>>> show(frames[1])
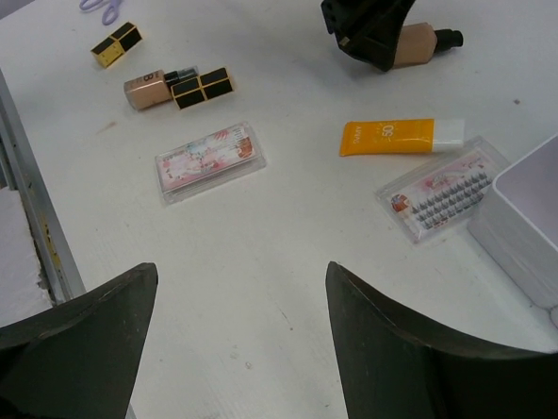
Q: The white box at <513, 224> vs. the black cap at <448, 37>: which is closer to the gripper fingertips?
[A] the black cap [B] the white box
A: [B]
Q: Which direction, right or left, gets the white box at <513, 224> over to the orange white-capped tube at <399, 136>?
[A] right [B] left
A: [B]
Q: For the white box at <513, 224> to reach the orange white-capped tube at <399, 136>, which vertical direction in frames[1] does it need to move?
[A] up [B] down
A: [A]
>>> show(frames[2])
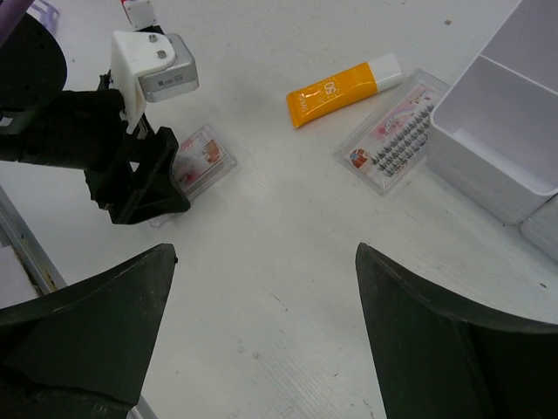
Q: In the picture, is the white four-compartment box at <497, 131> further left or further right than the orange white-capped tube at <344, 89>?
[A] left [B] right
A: [B]
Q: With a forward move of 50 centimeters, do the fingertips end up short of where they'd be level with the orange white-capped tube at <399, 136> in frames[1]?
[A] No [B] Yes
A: [A]
